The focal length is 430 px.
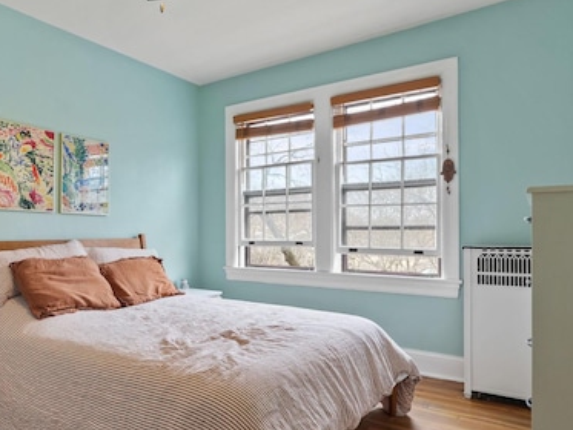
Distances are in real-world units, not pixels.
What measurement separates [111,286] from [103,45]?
83.5 inches

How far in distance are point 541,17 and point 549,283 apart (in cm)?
274

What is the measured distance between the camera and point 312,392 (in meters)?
1.83

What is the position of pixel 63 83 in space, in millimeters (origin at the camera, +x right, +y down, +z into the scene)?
(-1791, -1056, 3202)

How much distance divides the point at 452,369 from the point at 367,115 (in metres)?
2.10

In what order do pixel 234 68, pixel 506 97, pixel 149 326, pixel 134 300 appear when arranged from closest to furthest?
pixel 149 326 < pixel 134 300 < pixel 506 97 < pixel 234 68

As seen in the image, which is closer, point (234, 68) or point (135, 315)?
point (135, 315)

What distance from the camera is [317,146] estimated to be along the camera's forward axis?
4.04 meters

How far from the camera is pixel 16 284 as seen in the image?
250 centimetres

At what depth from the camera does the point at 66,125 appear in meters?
3.22

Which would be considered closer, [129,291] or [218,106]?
[129,291]

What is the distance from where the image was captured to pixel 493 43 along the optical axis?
3.43 m

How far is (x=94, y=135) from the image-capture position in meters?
3.46

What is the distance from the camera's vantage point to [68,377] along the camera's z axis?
1808mm

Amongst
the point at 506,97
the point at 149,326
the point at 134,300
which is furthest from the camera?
the point at 506,97

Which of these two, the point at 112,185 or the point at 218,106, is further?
the point at 218,106

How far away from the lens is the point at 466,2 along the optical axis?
336 centimetres

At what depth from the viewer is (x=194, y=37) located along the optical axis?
11.6 feet

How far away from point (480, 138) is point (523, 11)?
88 centimetres

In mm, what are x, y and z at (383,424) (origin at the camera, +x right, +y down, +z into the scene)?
(549, 1254, 2677)

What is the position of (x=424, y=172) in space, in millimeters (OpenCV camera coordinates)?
(1043, -328, 3645)

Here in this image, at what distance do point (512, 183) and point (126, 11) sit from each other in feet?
9.93

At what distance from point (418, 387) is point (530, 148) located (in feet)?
6.10
